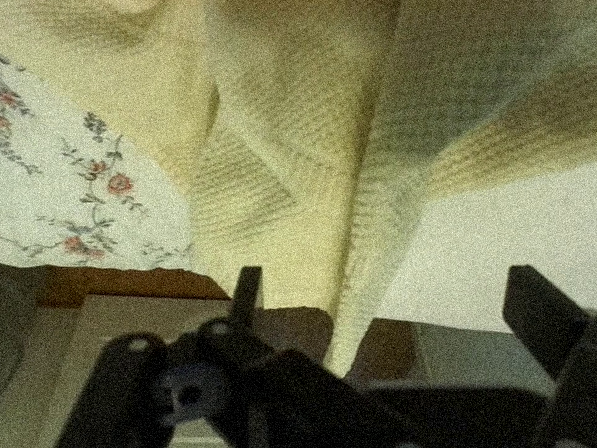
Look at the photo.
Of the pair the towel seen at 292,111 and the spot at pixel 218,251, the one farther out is the spot at pixel 218,251.
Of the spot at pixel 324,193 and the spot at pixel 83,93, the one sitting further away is the spot at pixel 83,93.
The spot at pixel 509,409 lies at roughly 8.9 cm from the camera.
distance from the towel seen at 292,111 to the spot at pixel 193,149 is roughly 18.6 cm
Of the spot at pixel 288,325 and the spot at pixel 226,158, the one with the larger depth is the spot at pixel 288,325.
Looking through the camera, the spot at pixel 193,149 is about 38.1 cm away.
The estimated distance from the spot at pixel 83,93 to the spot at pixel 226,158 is 15.5 cm.
